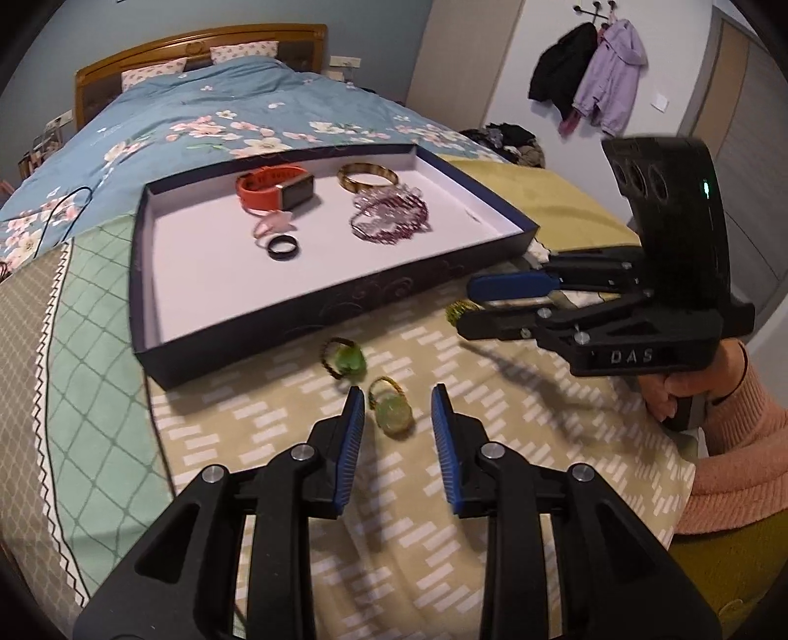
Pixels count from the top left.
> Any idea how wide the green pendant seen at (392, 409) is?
1.6 cm
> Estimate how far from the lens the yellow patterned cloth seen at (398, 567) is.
8.9 cm
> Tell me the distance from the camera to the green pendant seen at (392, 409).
12.9 cm
